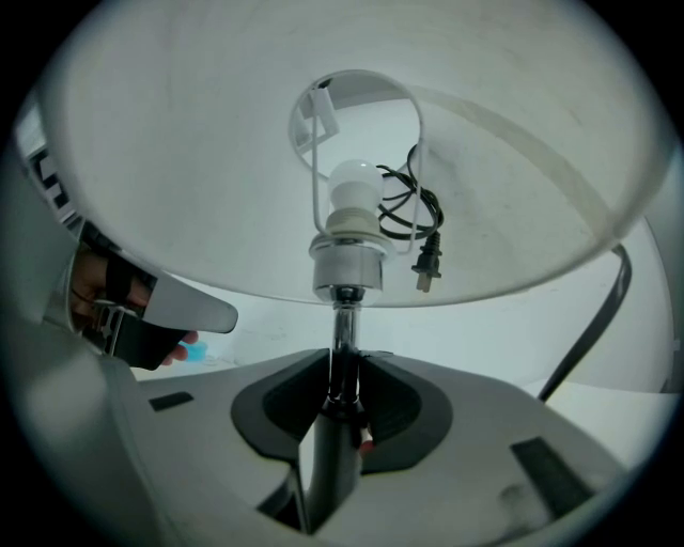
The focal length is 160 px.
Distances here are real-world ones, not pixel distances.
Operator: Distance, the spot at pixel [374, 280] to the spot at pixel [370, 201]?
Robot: Around 5.9 cm.
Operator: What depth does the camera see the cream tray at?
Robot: Not found.
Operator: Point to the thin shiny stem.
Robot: [339, 326]
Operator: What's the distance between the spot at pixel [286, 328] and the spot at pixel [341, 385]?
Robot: Around 40.3 cm.
